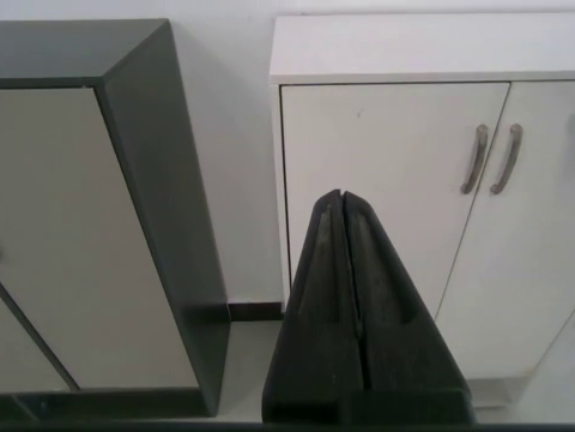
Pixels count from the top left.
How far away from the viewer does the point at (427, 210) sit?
Estimated at 50.4cm.
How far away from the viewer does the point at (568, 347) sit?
Estimated at 94.3cm.
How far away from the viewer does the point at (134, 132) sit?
Estimated at 48.2cm.
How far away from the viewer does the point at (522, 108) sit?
Estimated at 41.5cm.
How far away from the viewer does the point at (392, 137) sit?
Estimated at 43.7cm.
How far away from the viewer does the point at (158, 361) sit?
Estimated at 72.9cm.
